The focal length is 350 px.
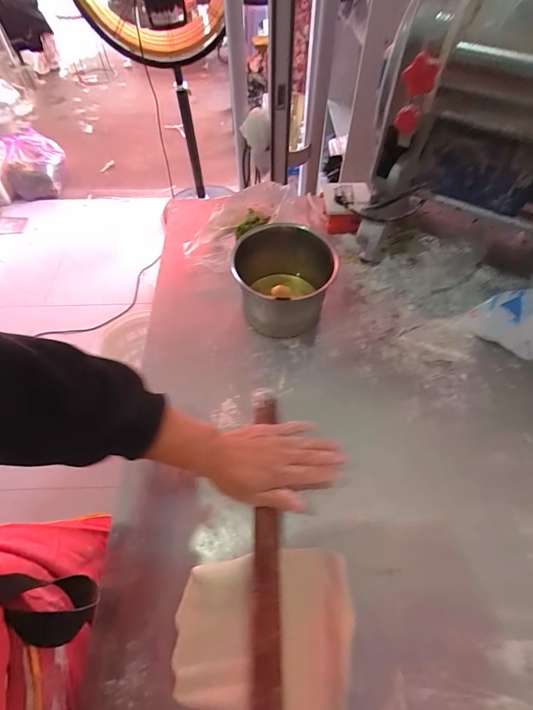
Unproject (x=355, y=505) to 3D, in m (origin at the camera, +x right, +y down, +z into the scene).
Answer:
(0.112, 0.189, 0.436)

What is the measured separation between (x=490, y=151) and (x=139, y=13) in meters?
2.464

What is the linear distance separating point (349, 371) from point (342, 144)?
99.8 cm

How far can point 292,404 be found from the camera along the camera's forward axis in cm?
50.0

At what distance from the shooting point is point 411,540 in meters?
0.415

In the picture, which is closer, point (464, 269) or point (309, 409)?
point (309, 409)

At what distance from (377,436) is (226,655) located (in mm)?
299

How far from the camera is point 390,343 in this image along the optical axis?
0.562m

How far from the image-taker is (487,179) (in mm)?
552

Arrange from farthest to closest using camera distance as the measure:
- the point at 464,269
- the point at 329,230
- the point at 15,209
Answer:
the point at 15,209 > the point at 329,230 > the point at 464,269

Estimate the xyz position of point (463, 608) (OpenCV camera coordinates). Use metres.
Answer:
(0.216, 0.277, 0.380)

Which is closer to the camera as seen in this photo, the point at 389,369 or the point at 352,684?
the point at 352,684

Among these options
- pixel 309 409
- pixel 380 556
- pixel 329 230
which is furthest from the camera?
pixel 329 230

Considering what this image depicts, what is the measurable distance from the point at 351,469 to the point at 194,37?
163.4 centimetres

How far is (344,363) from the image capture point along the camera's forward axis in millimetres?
540

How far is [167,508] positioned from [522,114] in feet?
2.057

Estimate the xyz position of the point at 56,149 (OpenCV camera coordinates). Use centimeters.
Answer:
(-123.7, -121.5, 205.1)

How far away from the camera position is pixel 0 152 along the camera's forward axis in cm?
199.5

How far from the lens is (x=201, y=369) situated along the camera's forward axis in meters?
0.534

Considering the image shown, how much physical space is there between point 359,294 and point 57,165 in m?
2.068

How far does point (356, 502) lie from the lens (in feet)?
1.435

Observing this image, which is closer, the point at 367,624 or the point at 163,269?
the point at 367,624

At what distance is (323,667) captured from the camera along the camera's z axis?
343mm
